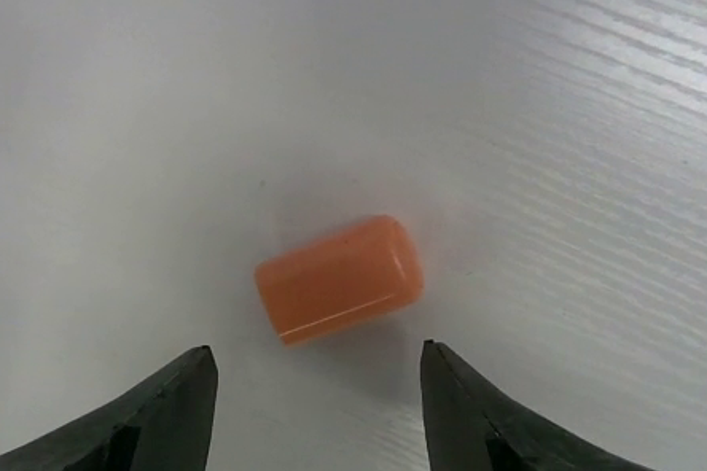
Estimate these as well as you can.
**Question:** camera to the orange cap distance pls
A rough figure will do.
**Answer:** 16 cm

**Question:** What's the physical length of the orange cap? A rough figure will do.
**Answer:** 4 cm

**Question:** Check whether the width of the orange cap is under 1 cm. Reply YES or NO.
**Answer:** NO

